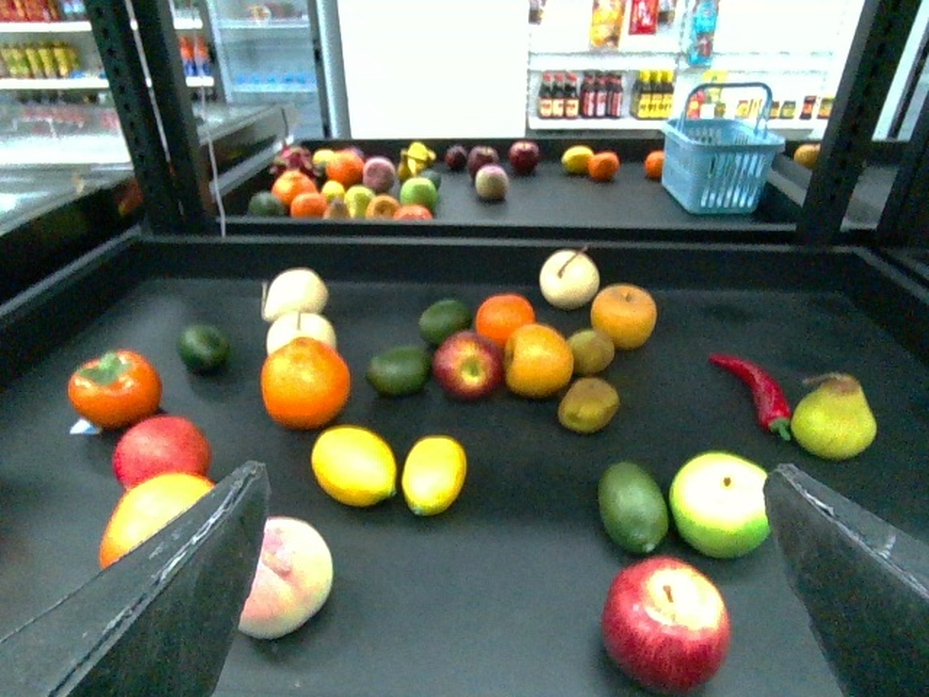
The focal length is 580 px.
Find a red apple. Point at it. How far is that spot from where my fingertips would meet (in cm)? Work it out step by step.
Where the fingertips would meet: pixel (510, 485), depth ≈ 10.0 cm
Red apple: pixel (666, 622), depth ≈ 36.4 cm
Forward = object depth − fingertip depth = 36.4 − 10.0 = 26.4 cm
Right of the fingertips ≈ 12.0 cm
Down from the fingertips ≈ 14.7 cm
Total distance = √(forward² + right² + down²) = √(26.4² + 12.0² + 14.7²) = 32.5 cm
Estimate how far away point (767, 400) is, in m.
0.652
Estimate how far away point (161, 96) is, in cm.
92.3
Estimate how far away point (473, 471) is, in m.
0.586
